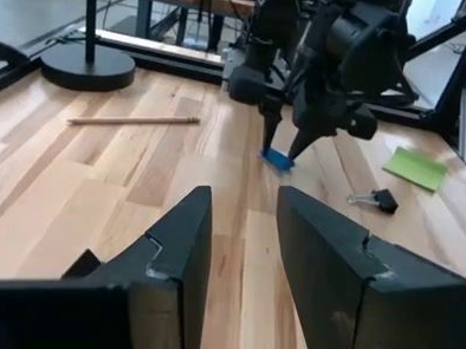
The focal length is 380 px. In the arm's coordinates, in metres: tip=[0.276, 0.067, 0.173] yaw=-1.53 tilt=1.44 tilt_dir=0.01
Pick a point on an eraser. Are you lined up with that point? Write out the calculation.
Eraser: pixel (277, 160)
Spot straight below the gripper: below the image
Error right in the image ~ 0.105 m
Error up in the image ~ 0.354 m
Image right, in the arm's axes = (cos(yaw), sin(yaw)) = (cos(-1.53), sin(-1.53)) = (0.041, -0.999)
Image up, in the arm's axes = (-sin(yaw), cos(yaw)) = (0.999, 0.041)
Move = error right * image right + error up * image up = 0.105 * (0.041, -0.999) + 0.354 * (0.999, 0.041) = (0.358, -0.090) m
Target = tip + move = (0.276, 0.067) + (0.358, -0.090) = (0.634, -0.023) m
Length of the move = sqrt(0.358**2 + (-0.090)**2) = 0.369 m
Lined up (within 0.02 m)? 0.369 >= 0.02, so no
